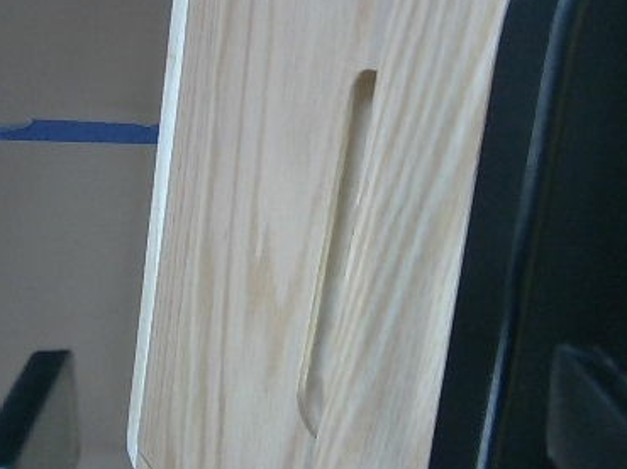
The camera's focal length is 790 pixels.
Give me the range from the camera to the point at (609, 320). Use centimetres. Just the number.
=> 16.1
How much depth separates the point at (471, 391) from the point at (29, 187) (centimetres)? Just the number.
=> 18.6
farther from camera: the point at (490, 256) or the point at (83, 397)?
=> point at (83, 397)
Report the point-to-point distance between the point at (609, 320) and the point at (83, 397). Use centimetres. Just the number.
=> 29.6
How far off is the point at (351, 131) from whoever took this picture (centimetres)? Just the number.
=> 24.6
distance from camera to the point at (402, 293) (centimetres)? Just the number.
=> 22.2
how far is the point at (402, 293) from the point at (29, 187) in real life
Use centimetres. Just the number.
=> 19.6
